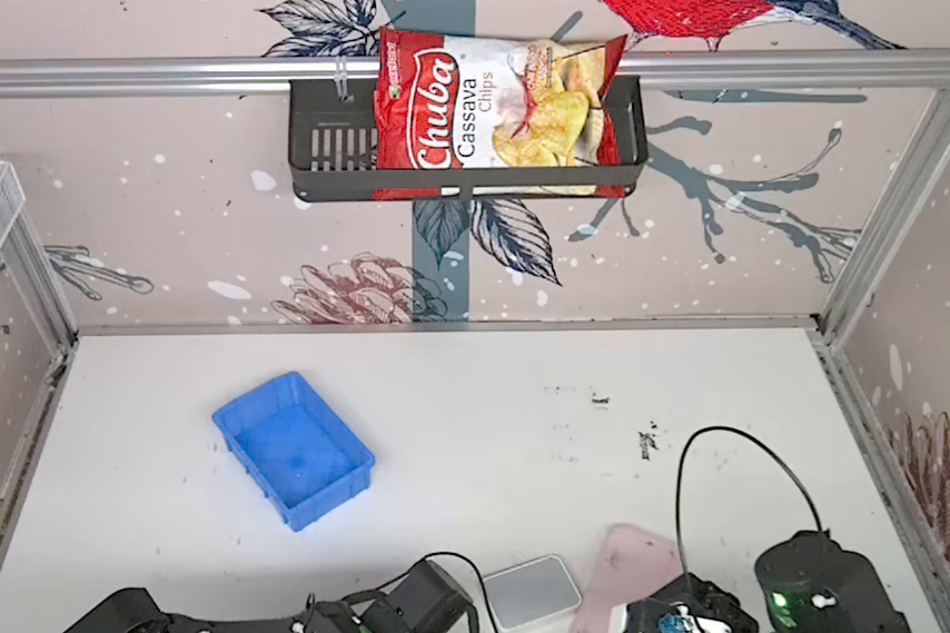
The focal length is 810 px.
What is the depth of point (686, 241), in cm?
117.3
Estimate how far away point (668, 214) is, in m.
1.149
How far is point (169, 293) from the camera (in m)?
1.228
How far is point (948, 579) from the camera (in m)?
1.015
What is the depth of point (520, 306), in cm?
125.0
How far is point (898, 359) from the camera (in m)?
1.121
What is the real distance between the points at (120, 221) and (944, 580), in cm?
119.0
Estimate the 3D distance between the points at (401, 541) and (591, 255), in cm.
51.5
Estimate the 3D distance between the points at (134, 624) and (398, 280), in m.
0.818
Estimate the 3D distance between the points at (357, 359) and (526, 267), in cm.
29.0
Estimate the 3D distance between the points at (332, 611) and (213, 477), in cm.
46.0
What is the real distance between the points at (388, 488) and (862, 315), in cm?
76.3
